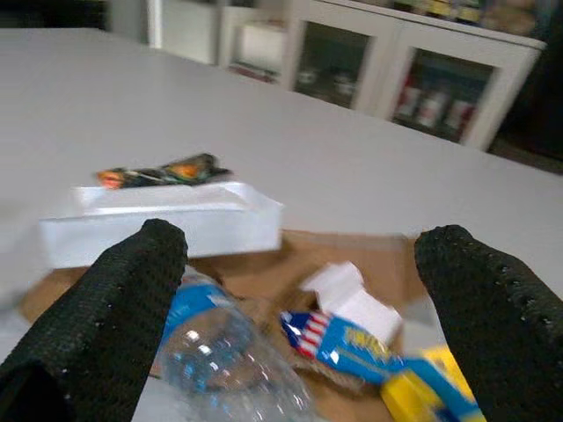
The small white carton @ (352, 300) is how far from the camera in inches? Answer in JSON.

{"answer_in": 9.1}

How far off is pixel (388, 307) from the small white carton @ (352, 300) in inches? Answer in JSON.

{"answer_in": 1.3}

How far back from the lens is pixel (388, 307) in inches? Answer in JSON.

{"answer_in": 9.7}

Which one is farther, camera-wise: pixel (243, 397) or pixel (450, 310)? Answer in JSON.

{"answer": "pixel (243, 397)"}

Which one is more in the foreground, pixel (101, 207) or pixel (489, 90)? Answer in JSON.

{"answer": "pixel (101, 207)"}

